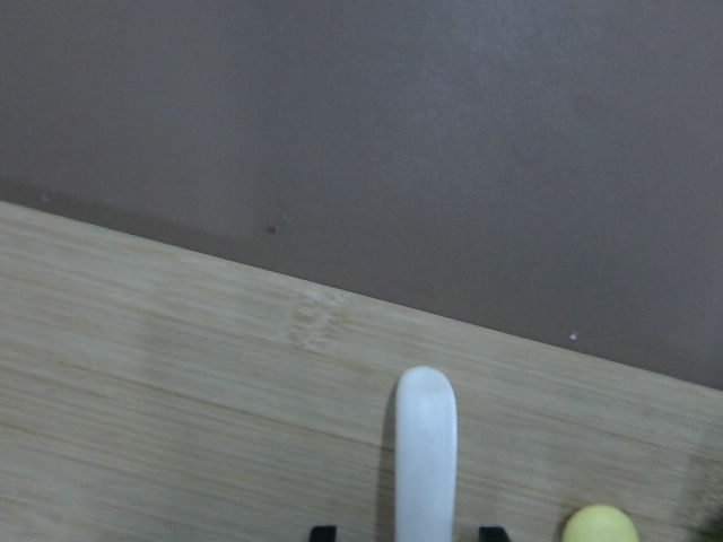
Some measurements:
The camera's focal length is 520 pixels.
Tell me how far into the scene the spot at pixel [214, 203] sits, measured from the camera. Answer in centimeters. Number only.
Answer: 17
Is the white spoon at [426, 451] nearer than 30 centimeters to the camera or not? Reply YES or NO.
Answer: YES.
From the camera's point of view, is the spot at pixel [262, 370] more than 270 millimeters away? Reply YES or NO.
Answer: NO.
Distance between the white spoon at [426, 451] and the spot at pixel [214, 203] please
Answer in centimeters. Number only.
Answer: 10
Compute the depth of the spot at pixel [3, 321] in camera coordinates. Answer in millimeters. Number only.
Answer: 156
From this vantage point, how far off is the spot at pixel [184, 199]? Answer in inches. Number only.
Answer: 7
